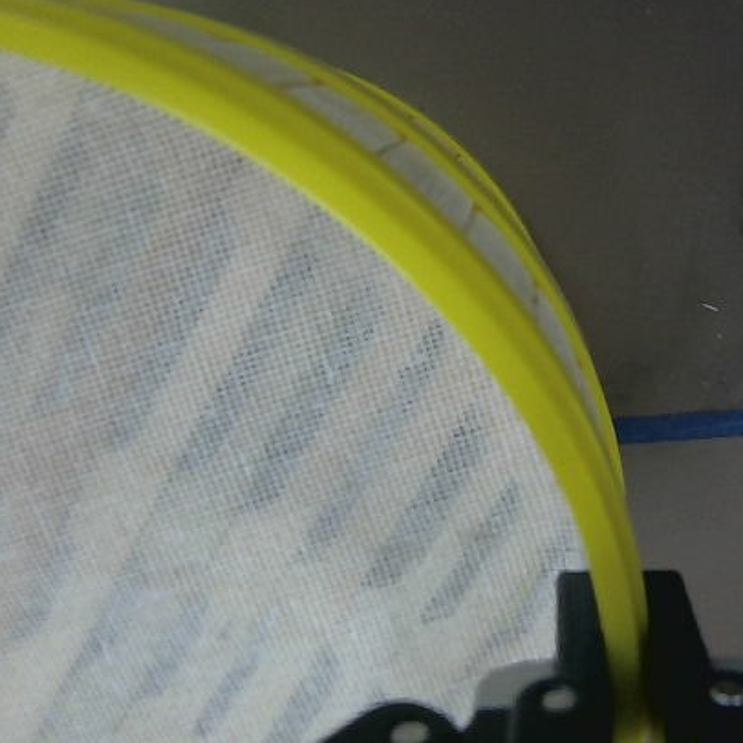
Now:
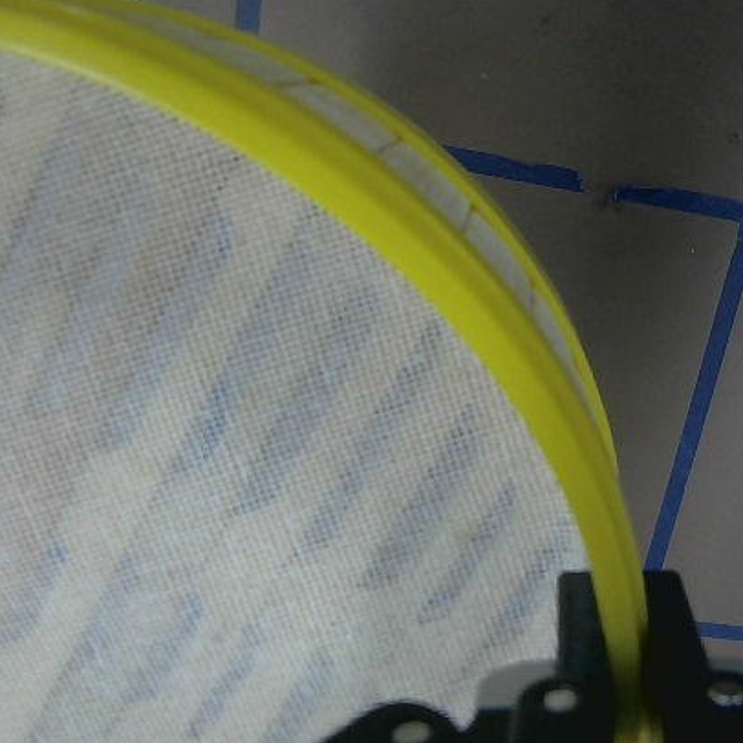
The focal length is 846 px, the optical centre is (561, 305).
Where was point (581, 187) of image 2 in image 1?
out of view
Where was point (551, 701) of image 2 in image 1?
on the gripper
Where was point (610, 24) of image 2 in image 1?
out of view
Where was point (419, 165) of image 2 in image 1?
moved
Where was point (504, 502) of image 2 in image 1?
moved
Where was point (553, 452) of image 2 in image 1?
moved
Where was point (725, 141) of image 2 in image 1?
out of view
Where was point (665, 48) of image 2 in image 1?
out of view
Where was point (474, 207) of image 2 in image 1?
moved
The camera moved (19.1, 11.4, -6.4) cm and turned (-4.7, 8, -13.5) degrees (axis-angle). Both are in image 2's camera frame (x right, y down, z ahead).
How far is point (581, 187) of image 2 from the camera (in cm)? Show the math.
Match in image 1: out of view, so can't triangulate
Depth ~ 39.0 cm
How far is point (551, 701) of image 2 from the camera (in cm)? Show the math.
Match in image 1: it moves with the camera, so can't triangulate
Depth ~ 11.1 cm
